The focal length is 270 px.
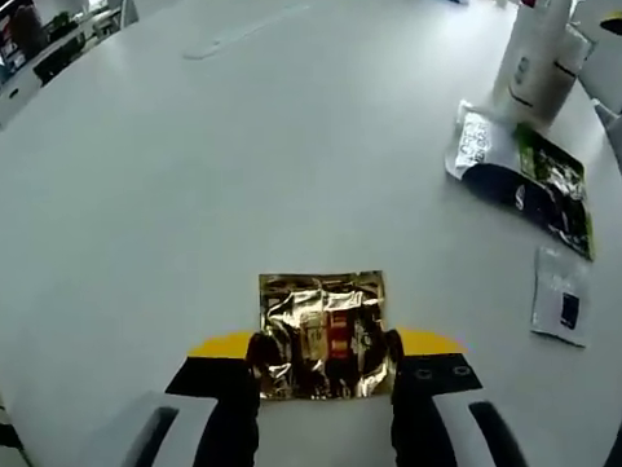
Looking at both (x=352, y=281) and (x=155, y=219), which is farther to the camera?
(x=155, y=219)

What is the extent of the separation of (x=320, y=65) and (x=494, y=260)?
9.75 inches

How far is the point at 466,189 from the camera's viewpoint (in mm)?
164

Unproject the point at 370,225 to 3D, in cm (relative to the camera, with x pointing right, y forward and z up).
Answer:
(3.4, 15.5, 0.4)

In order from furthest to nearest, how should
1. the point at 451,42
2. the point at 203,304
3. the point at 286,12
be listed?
the point at 286,12 > the point at 451,42 > the point at 203,304

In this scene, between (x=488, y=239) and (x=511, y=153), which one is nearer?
(x=488, y=239)

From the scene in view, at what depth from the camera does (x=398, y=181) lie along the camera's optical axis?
0.169 m

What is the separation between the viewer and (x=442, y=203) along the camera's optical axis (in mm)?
160

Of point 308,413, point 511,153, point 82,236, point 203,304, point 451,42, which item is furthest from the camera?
point 451,42

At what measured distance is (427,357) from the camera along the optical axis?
0.080 meters

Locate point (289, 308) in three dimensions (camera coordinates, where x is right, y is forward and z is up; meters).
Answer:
(-0.010, 0.124, -0.035)

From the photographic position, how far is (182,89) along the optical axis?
9.57 inches

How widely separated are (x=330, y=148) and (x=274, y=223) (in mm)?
70

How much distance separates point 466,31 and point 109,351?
64.5 centimetres

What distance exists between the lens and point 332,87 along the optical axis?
228 millimetres

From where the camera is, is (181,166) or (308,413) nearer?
(308,413)

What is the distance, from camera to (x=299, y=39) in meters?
0.293

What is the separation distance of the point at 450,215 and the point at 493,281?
0.163ft

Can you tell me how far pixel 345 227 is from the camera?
6.10 inches

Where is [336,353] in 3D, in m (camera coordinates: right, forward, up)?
(0.011, 0.114, -0.054)

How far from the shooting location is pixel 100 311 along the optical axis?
5.10 inches

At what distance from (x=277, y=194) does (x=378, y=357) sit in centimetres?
11.0

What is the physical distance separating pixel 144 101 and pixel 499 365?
0.385 m
